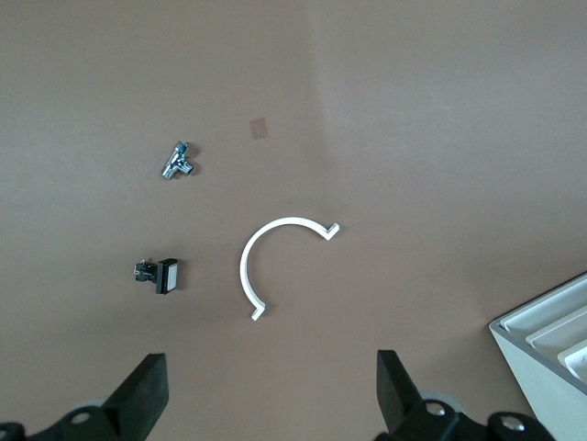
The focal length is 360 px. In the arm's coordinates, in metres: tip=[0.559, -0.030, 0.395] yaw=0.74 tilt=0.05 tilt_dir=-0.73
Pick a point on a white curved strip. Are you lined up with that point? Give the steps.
White curved strip: at (286, 220)
Where the gripper would land: (288, 229)
Offset right in the image ~ -0.003 m
Offset up in the image ~ 0.015 m
Image right, in the arm's axes = (cos(yaw), sin(yaw)) = (cos(0.74), sin(0.74)) = (0.738, 0.674)
Image up, in the arm's axes = (-sin(yaw), cos(yaw)) = (-0.674, 0.738)
Move = offset right * image right + offset up * image up = -0.003 * (0.738, 0.674) + 0.015 * (-0.674, 0.738) = (-0.012, 0.009) m
Goal = tip + move = (0.559, -0.030) + (-0.012, 0.009) = (0.547, -0.021) m
Distance to move = sqrt((-0.012)**2 + 0.009**2) = 0.015 m
Lined up (within 0.02 m)? 0.015 < 0.02, so yes
